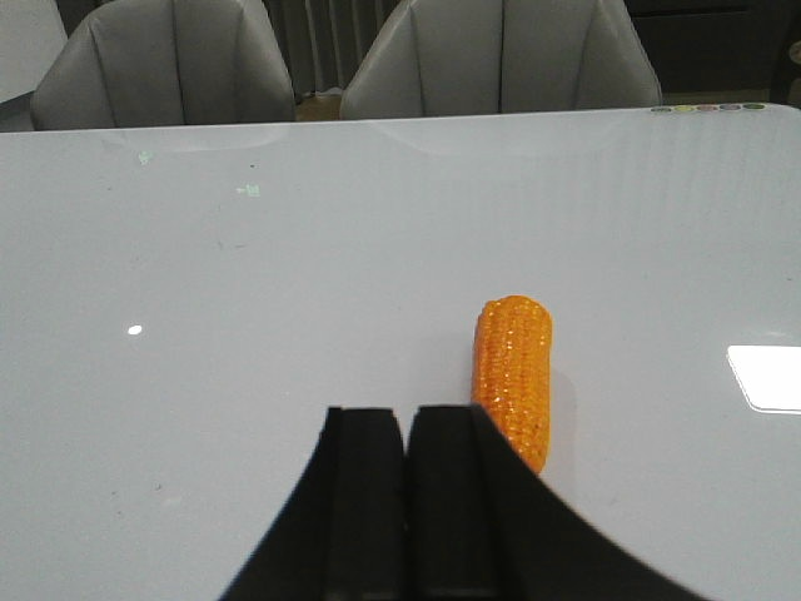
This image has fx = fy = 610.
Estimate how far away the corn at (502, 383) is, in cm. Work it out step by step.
Actual span ≈ 4.2 cm
Opposite edges: (472, 383), (551, 384)
Span in pixels = √((551 − 472)² + (384 − 383)²) = 79 px
Distance = focal length × actual span / span in pixels = 610 × 4.2 / 79 = 32.4 cm
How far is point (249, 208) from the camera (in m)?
0.64
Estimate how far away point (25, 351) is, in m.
0.44
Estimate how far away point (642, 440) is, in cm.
32.9
